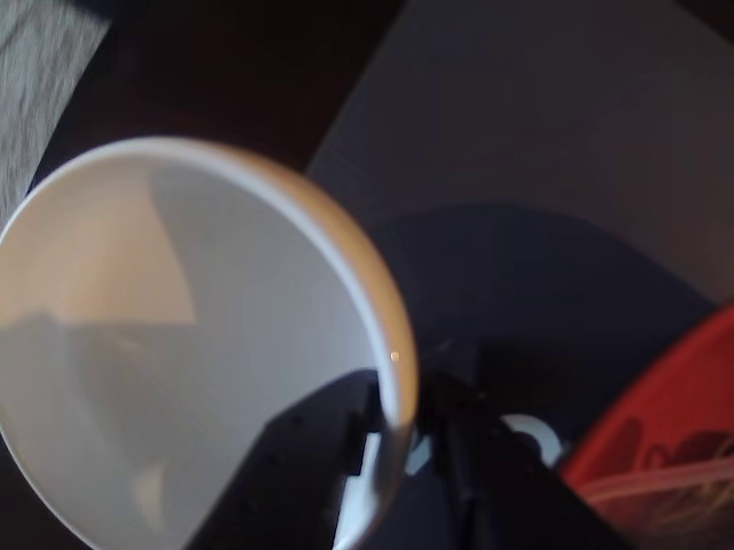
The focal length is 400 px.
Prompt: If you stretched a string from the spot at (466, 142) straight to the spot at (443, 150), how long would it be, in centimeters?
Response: 1.0 centimeters

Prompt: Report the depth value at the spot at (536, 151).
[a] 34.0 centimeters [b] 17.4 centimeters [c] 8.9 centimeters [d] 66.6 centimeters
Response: [b]

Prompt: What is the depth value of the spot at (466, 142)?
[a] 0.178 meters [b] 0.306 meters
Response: [a]

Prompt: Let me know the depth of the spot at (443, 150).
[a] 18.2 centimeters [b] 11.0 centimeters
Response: [a]

